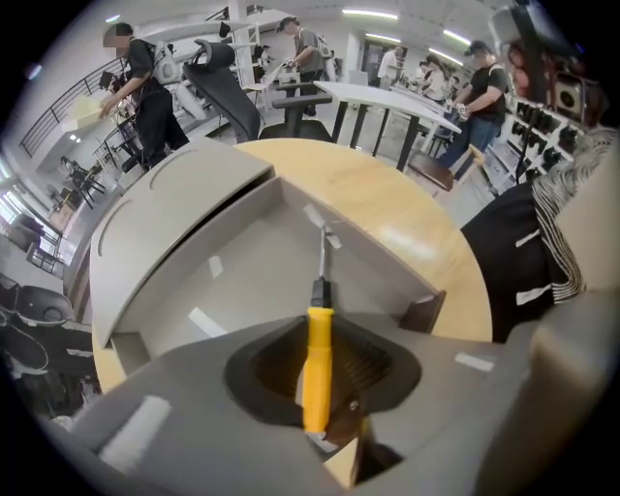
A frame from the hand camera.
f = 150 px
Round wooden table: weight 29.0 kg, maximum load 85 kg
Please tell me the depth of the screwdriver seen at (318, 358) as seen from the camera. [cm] 8.4 cm
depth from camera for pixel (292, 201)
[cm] 14.2 cm
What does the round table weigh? 29.0 kg
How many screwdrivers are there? One
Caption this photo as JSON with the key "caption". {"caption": "A yellow-handled screwdriver in front of a grey tray on a round wooden table, with people working in the background"}
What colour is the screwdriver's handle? Yellow
